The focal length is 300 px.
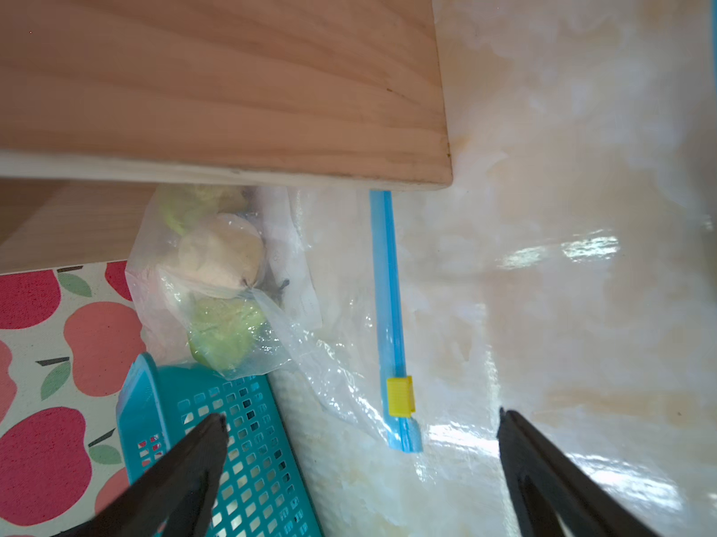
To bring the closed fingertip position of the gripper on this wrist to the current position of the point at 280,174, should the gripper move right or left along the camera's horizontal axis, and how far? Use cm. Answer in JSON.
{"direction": "left", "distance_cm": 2.3}

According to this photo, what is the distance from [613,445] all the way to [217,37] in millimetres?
201

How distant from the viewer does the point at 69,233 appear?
1.058 ft

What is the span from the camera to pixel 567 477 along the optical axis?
7.0 cm

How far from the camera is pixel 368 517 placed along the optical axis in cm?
24.7

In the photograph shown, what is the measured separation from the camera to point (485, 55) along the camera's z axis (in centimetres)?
14.5

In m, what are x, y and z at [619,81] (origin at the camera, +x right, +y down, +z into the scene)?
(0.102, -0.068, 0.115)

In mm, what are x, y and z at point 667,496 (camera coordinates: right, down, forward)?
(125, 86, 124)

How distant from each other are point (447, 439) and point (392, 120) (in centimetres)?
17.3

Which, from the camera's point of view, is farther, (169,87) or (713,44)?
(713,44)

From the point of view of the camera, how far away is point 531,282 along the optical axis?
0.146 metres

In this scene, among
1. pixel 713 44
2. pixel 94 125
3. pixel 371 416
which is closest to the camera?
pixel 94 125

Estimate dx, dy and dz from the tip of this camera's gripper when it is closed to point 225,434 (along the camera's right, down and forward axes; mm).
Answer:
(-45, 3, 4)

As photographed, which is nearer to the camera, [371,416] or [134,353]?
[371,416]

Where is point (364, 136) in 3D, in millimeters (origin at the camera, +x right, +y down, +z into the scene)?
(3, -45, 109)

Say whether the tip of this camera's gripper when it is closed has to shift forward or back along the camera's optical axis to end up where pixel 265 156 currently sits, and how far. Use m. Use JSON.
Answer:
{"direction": "back", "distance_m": 0.017}

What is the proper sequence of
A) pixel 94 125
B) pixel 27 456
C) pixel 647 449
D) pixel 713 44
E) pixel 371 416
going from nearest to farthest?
pixel 94 125, pixel 713 44, pixel 647 449, pixel 371 416, pixel 27 456

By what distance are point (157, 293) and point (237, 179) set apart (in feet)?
0.823

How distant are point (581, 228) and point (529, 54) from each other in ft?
0.252

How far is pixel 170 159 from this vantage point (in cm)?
6.3

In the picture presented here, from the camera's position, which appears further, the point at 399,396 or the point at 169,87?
the point at 399,396

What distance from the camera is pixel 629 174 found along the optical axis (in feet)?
0.385

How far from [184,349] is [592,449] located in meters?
0.303

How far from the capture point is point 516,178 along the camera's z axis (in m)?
0.144

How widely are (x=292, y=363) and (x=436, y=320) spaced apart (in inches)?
6.52

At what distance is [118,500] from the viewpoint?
0.065 m

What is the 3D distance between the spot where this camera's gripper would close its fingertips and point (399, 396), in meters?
0.032
